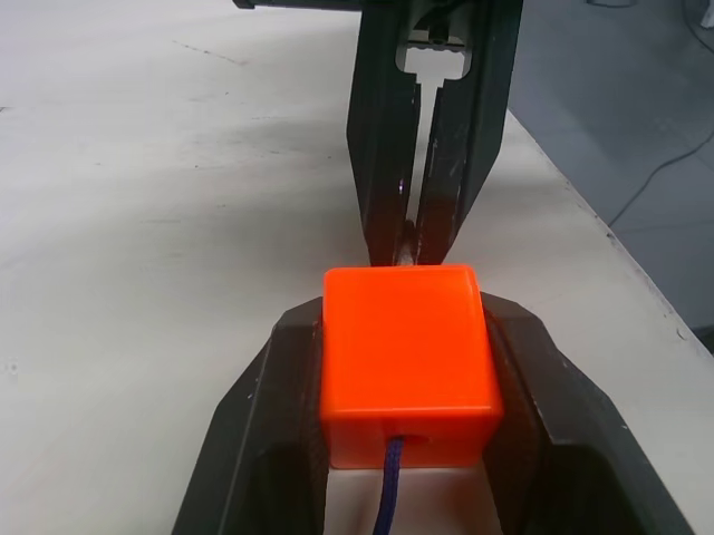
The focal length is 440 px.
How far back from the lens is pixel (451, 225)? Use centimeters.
~10 cm
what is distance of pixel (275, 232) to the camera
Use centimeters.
~13 cm
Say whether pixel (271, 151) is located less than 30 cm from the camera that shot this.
yes
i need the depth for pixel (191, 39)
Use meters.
~0.22 m
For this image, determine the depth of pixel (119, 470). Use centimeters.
~9 cm
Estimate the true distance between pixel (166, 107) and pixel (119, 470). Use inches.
~6 in
